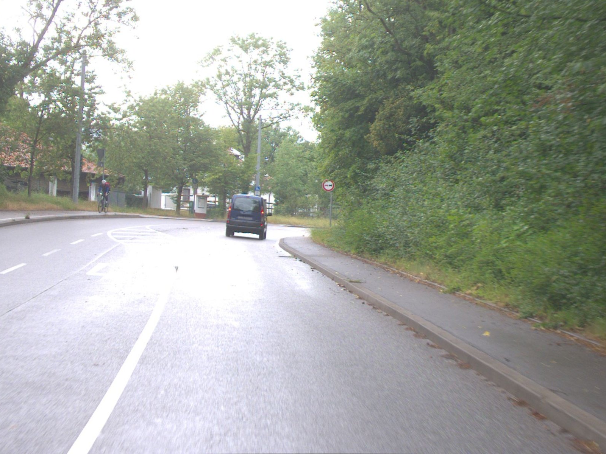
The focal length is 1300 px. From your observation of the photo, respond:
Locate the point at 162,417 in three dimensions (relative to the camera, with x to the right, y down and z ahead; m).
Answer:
(-0.97, 1.30, 8.91)

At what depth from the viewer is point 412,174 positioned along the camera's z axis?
32.9 meters

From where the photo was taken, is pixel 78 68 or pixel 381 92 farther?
pixel 78 68

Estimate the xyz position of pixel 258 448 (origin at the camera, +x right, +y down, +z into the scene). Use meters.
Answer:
(-0.27, 1.35, 7.99)

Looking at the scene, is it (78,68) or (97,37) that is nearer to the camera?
(97,37)

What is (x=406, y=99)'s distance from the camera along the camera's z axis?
36675 millimetres

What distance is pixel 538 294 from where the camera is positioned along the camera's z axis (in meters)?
16.1

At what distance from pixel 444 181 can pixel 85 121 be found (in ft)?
131

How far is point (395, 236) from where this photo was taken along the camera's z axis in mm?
31417

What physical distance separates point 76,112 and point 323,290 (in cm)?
4692

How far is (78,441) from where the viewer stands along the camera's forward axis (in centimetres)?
805

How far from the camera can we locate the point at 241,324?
15350 millimetres

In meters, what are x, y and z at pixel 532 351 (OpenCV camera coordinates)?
(2.21, 1.19, 12.49)

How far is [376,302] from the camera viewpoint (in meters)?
19.5

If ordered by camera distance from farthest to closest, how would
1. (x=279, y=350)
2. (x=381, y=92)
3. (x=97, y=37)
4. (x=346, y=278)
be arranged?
(x=97, y=37)
(x=381, y=92)
(x=346, y=278)
(x=279, y=350)

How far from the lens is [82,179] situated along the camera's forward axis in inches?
2924

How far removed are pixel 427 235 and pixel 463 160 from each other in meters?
2.02

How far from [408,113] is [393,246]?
19.1 ft

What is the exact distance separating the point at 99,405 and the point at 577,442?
135 inches

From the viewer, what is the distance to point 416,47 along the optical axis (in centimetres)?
3797

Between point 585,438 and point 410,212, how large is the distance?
22.6 m

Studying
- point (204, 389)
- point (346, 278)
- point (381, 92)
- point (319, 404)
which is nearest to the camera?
point (319, 404)

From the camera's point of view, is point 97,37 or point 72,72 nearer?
point 97,37
